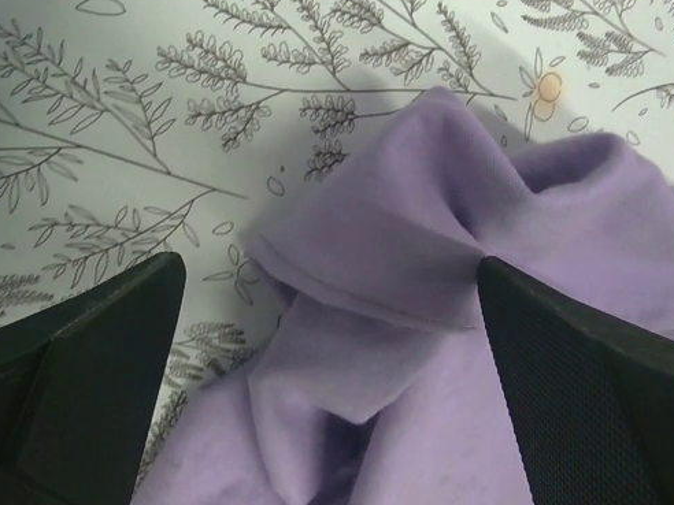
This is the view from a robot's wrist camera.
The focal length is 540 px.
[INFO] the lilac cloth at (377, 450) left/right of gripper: right
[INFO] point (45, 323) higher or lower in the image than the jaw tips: lower
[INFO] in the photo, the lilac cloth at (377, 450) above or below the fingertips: below
